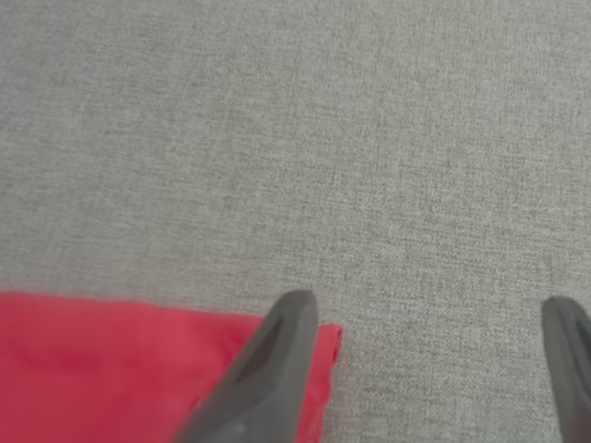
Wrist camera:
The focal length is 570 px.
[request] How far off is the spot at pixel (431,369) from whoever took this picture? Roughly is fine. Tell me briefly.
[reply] The camera depth at the spot at pixel (431,369) is 0.15m.
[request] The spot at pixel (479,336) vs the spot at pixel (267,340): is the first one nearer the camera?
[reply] no
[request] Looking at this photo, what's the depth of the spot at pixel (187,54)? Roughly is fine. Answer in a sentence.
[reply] The camera is separated from the spot at pixel (187,54) by 0.23m.
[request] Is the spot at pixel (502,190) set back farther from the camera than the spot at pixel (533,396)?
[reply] yes
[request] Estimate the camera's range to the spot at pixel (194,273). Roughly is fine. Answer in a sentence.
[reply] The distance between the lens and the spot at pixel (194,273) is 0.18m.
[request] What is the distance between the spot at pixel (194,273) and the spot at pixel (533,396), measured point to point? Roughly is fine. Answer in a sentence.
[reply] A string stretched from the spot at pixel (194,273) to the spot at pixel (533,396) would measure 0.10m.
